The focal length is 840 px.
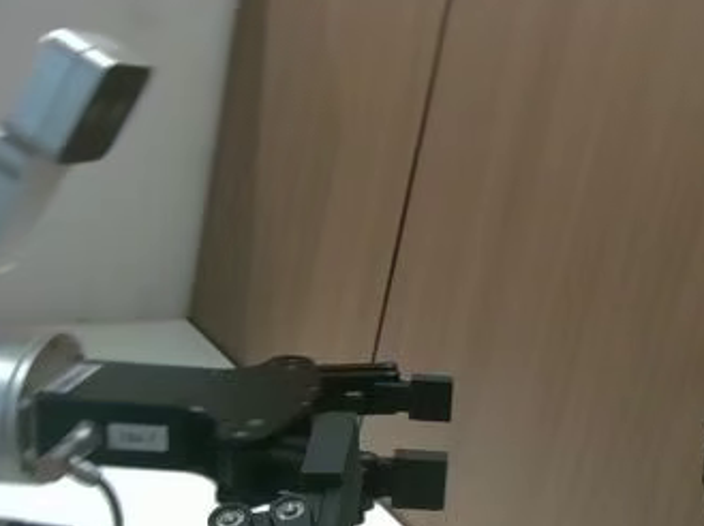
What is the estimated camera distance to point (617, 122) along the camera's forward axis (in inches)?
20.46

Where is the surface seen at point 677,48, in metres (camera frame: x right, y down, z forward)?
(0.194, -0.129, 0.478)

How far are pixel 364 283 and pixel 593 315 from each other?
253 millimetres

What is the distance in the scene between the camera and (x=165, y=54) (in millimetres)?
901

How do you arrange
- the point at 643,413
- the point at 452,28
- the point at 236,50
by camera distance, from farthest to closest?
the point at 236,50
the point at 452,28
the point at 643,413

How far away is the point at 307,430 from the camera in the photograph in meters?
0.302

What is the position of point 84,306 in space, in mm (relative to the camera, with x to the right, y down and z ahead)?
(-290, 48, 981)

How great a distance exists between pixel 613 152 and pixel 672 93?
5.8cm

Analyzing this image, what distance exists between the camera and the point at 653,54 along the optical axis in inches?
19.36

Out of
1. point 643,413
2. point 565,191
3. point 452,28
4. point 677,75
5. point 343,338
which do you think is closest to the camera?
point 677,75

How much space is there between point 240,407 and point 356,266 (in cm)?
45.9

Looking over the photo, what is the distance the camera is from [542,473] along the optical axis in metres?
0.594

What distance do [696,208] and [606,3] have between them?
146 millimetres

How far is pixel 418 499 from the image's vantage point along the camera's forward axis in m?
0.283

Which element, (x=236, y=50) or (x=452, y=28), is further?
(x=236, y=50)

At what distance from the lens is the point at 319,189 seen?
80.0 cm

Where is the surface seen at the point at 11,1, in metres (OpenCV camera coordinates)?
(-0.308, -0.241, 0.818)

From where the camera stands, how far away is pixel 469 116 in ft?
2.069

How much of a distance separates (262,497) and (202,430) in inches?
1.32

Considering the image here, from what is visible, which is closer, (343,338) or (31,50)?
(343,338)

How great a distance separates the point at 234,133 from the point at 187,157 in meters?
0.066

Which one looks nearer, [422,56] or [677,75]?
[677,75]

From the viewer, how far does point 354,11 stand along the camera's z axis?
743 millimetres
